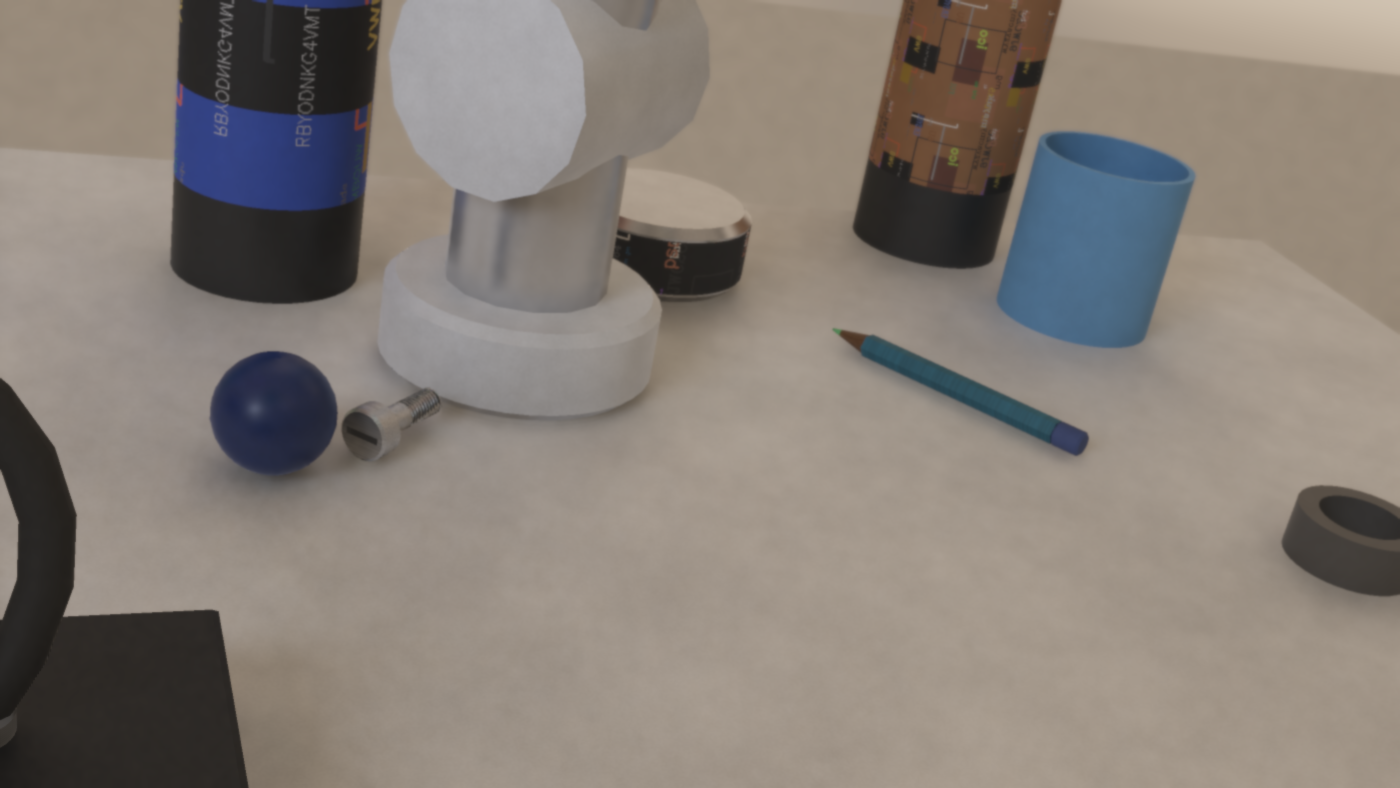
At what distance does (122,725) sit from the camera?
0.370m

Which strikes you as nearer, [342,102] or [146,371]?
[146,371]

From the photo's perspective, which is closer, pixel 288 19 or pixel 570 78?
pixel 570 78

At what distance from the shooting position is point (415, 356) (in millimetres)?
606

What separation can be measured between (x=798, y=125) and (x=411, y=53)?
136.92 inches

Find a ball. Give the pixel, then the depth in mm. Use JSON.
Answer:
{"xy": [273, 413], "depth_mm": 518}

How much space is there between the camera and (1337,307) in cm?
89.2

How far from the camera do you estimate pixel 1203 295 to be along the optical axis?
871 millimetres

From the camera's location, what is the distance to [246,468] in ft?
1.743

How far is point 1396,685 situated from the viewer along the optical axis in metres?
0.545

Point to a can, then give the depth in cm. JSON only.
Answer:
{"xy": [681, 235], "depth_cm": 72.0}

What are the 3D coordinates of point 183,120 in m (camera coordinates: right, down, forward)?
(-0.200, -0.106, 0.643)

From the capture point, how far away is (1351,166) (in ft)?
15.075

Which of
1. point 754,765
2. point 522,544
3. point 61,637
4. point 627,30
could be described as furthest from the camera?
point 627,30

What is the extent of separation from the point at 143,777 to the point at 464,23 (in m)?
0.295

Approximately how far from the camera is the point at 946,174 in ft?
2.685

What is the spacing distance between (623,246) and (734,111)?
131.88 inches

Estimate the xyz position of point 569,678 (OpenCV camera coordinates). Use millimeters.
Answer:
(-37, 81, 469)

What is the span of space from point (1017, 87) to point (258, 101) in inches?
14.58
